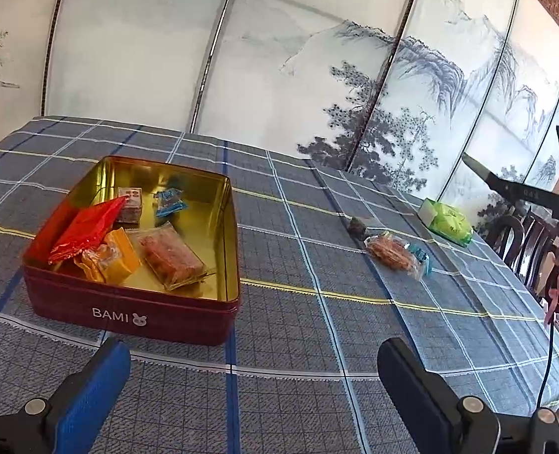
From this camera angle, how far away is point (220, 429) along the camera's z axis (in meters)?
0.173

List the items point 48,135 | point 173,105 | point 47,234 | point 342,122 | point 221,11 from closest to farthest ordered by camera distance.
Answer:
point 47,234 → point 48,135 → point 221,11 → point 173,105 → point 342,122

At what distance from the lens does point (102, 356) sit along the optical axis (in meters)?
0.078

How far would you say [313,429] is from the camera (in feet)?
0.639

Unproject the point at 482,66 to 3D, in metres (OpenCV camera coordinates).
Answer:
(0.780, -0.625, 0.859)

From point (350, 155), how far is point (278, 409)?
87.3 centimetres

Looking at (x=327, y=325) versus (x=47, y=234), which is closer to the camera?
(x=47, y=234)

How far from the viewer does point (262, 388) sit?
214 mm

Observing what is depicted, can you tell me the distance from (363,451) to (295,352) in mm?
109

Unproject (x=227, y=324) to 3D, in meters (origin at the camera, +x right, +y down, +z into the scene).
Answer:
(-0.039, 0.075, 0.224)

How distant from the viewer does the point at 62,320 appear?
0.191 meters

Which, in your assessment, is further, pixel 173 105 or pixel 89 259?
pixel 173 105

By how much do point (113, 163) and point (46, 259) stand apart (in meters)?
0.187

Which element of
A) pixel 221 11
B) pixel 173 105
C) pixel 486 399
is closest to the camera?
pixel 486 399

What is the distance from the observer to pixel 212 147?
649 mm

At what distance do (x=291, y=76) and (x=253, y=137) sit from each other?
21.9cm

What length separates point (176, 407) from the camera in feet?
0.577

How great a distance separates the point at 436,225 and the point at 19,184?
822 millimetres

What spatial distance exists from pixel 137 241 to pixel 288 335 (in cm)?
18.7

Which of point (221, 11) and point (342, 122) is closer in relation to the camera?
point (221, 11)

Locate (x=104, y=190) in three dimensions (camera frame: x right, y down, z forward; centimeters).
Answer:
(-23.3, -5.4, 36.2)

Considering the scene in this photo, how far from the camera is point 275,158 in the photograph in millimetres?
723

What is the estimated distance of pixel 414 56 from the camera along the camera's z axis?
0.801 metres
